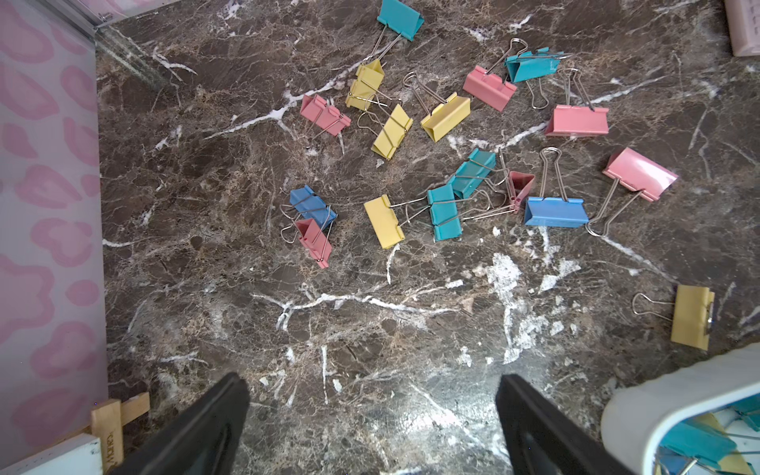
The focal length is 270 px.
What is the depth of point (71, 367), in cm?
32.3
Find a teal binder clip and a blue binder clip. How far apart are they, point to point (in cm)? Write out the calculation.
Teal binder clip: pixel (473, 170), depth ~ 28.0 cm
Blue binder clip: pixel (547, 211), depth ~ 26.2 cm
Difference across the image ~ 7.8 cm
Depth difference = 28.0 - 26.2 = 1.8 cm
Total distance = sqrt(difference across the image**2 + depth difference**2) = sqrt(7.8**2 + 1.8**2) = 8.0 cm
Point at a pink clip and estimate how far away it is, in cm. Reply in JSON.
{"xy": [331, 121], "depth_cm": 29.7}
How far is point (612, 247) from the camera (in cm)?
26.6
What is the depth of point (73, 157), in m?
0.37
